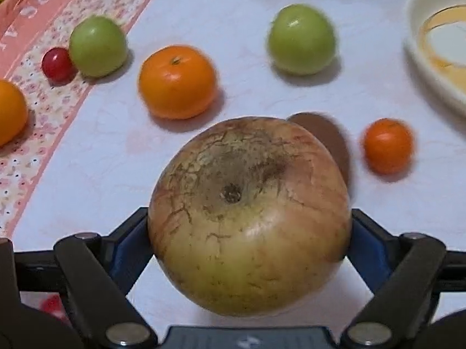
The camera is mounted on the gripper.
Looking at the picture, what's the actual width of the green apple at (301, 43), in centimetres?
5.2 centimetres.
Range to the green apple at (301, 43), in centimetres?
30.0 centimetres.
